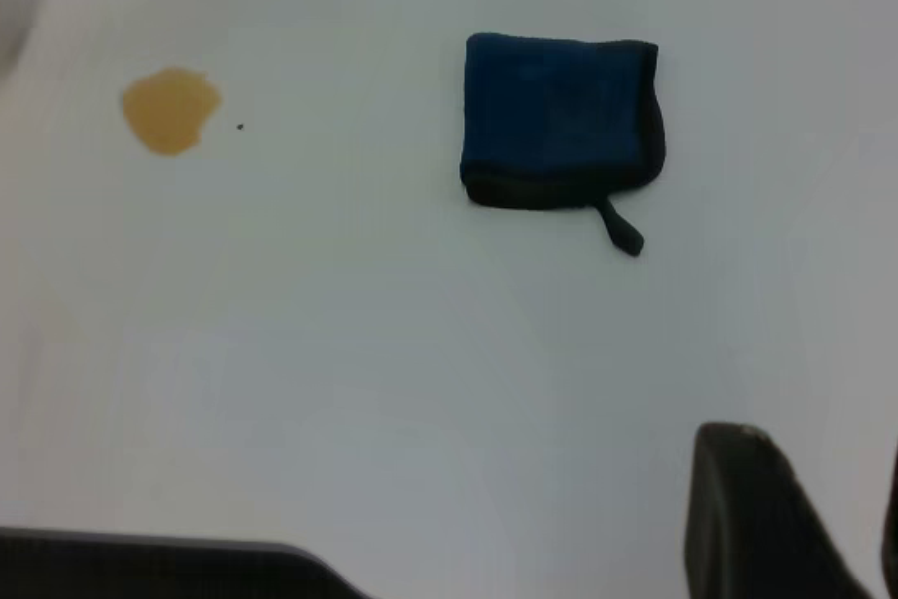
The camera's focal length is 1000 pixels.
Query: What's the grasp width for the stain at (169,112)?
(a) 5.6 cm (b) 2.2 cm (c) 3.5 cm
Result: (a)
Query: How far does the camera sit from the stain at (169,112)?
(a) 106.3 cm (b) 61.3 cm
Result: (b)
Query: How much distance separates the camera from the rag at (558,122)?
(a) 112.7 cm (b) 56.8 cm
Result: (b)
